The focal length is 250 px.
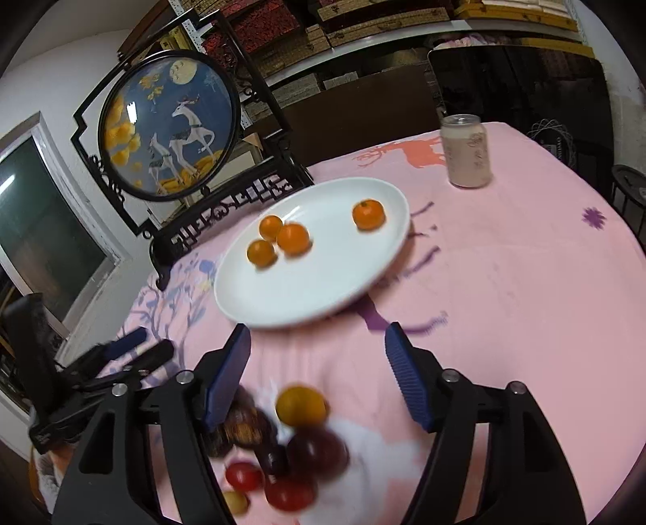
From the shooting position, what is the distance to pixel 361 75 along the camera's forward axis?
86.5cm

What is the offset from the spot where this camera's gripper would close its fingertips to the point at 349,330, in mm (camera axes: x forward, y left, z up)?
(84, -25, -23)

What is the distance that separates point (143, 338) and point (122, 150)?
387 mm

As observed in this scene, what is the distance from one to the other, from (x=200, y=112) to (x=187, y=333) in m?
0.38

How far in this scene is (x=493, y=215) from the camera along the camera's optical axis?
22.6cm

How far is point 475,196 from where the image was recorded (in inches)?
10.35

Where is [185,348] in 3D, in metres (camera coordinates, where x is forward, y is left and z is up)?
(0.283, 0.179, -0.113)

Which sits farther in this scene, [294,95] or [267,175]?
[294,95]

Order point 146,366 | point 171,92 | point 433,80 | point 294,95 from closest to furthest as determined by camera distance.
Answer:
1. point 146,366
2. point 171,92
3. point 433,80
4. point 294,95

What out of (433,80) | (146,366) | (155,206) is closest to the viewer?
(146,366)

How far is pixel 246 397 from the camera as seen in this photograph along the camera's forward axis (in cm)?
18.9

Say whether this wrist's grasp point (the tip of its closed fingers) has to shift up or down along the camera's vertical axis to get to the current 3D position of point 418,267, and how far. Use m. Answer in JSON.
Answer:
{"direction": "up", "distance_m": 0.033}

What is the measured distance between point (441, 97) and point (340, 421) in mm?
1116

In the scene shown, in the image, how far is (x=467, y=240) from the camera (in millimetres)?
221

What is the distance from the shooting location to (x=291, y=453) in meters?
0.12

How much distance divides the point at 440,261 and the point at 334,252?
125mm

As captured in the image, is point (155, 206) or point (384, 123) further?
point (155, 206)

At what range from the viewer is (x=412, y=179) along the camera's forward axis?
350 mm

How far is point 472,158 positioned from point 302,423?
33.0 centimetres

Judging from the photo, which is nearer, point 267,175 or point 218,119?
point 218,119

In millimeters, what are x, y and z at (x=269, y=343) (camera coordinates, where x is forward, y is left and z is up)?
(238, 51, -80)

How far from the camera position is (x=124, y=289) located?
1043 millimetres

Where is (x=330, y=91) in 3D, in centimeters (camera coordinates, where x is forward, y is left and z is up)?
(89.1, -4.6, 74.9)

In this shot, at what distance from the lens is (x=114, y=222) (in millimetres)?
1005

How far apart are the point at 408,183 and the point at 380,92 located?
77.7cm

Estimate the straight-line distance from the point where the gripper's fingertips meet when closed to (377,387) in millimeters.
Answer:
78

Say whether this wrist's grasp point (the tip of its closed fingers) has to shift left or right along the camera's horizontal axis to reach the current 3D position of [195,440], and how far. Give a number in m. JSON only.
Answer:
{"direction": "left", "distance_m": 0.035}
